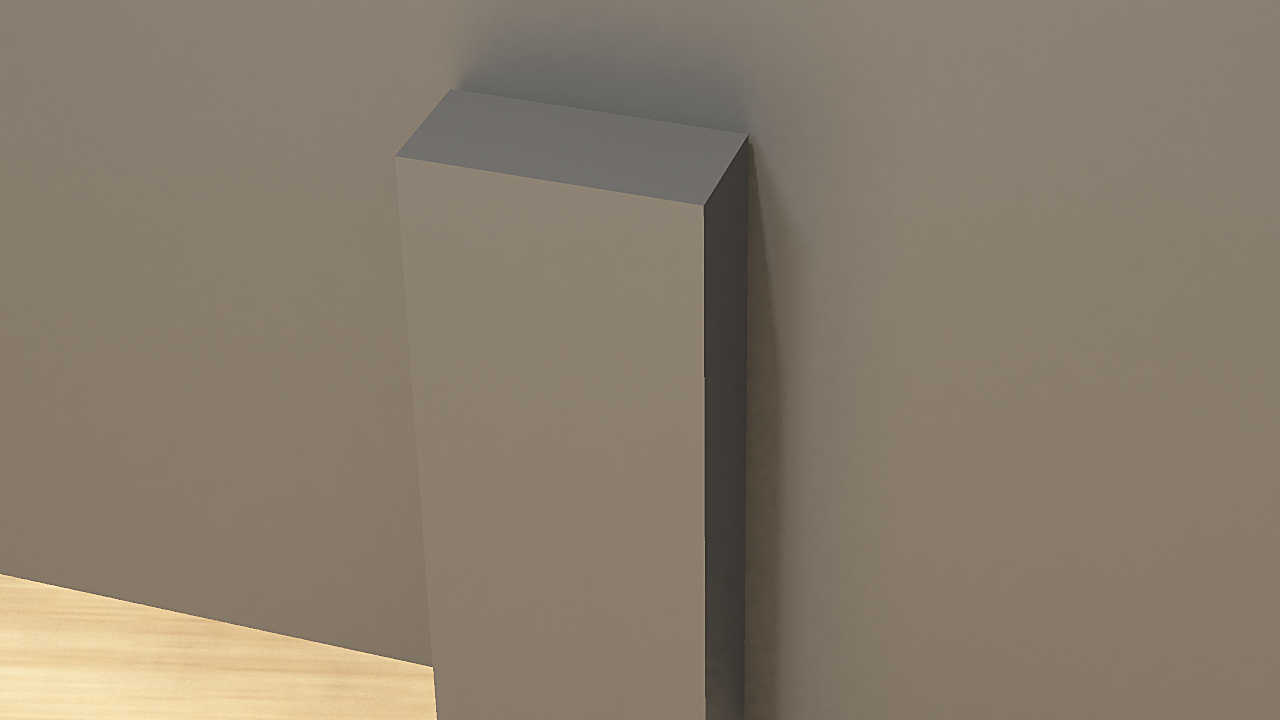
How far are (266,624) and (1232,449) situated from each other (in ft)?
0.692

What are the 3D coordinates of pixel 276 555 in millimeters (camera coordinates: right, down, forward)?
(-75, 40, 568)

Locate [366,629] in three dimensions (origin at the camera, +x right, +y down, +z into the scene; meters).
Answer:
(-0.056, 0.056, 0.571)

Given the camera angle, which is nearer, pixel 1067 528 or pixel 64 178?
pixel 1067 528

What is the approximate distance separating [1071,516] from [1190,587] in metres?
0.025

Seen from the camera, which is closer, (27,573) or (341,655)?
(27,573)

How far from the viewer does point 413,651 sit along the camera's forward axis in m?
0.570

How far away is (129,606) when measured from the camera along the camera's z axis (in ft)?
2.674

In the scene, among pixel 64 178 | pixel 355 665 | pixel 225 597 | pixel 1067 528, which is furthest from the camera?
pixel 355 665

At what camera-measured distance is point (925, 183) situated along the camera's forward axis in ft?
1.539

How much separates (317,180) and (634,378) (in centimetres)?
7.7

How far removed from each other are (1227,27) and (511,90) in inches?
4.96

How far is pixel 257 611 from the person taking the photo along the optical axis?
57.8cm

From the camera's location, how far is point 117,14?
506 millimetres

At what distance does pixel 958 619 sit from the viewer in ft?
1.699

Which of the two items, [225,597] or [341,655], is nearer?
[225,597]

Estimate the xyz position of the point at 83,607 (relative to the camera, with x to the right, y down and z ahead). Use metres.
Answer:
(-0.164, 0.073, 0.815)

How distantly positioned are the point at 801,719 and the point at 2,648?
0.335m

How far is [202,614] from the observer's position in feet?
1.917

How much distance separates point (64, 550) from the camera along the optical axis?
23.14 inches

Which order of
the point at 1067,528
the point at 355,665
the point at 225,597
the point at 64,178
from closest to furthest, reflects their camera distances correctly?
the point at 1067,528 < the point at 64,178 < the point at 225,597 < the point at 355,665

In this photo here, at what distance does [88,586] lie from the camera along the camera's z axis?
23.28 inches

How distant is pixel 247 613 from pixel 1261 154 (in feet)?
0.794
